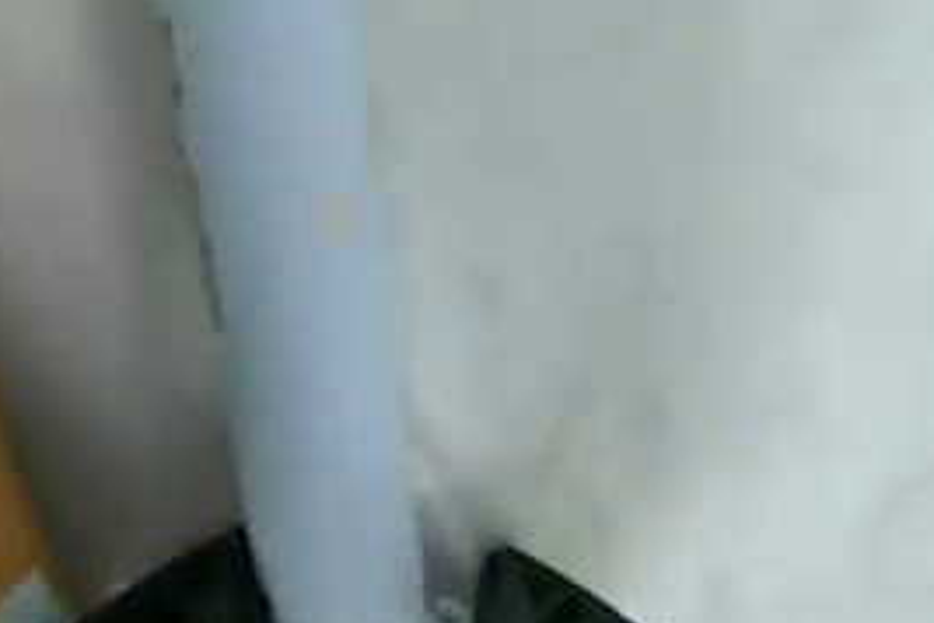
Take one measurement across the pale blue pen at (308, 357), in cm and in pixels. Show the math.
True size ≈ 1.3 cm
Endpoints: (229, 370), (398, 344)
Size in the image = sqrt((398 - 229)^2 + (370 - 344)^2) = 171 px
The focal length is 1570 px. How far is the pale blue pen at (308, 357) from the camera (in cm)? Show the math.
Distance = focal length * true size / size in the image = 1570 * 1.3 / 171 = 11.9 cm
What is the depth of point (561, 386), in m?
0.143
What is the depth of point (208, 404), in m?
0.146
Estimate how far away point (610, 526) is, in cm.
14.8
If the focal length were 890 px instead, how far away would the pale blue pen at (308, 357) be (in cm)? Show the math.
Distance = focal length * true size / size in the image = 890 * 1.3 / 171 = 6.8 cm
